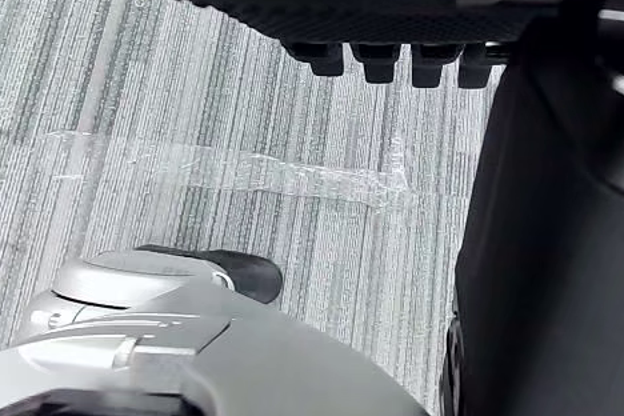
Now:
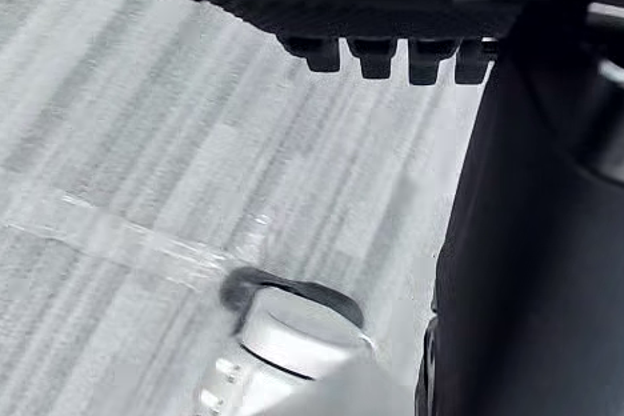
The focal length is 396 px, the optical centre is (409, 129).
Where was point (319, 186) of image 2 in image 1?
[431, 106]
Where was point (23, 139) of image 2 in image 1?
[202, 132]
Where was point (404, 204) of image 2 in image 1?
hidden
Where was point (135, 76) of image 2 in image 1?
[262, 59]
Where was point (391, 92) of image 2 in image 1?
hidden
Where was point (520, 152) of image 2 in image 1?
on the gripper
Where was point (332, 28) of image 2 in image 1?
on the gripper
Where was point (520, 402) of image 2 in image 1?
on the gripper
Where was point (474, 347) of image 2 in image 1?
on the gripper
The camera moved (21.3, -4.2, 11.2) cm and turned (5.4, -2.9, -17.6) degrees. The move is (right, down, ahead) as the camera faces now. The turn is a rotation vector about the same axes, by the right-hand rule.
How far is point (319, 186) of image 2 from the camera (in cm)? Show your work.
In image 1: (431, 106)
Lens distortion: small
Corrected for the turn = (431, 106) rotated by (-5.4, 2.9, 17.6) degrees = (451, 154)
Parallax in x = 451 - 319 = 132 px
Pixels from centre = 451 - 409 = 42 px
Depth = (focal length × move right - pixels from centre × move ahead) / parallax = (396 × 21.3 - 42 × 11.2) / 132 = (8434.8 - 470.4) / 132 = 7964.4 / 132 = 60.3 cm
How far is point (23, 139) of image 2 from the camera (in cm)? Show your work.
In image 1: (202, 132)
Lens distortion: small
Corrected for the turn = (202, 132) rotated by (-5.4, 2.9, 17.6) degrees = (230, 110)
Parallax in x = 230 - 23 = 207 px
Pixels from centre = 230 - 409 = -179 px
Depth = (focal length × move right - pixels from centre × move ahead) / parallax = (396 × 21.3 - (-179) × 11.2) / 207 = (8434.8 - (-2004.8)) / 207 = 10439.6 / 207 = 50.4 cm
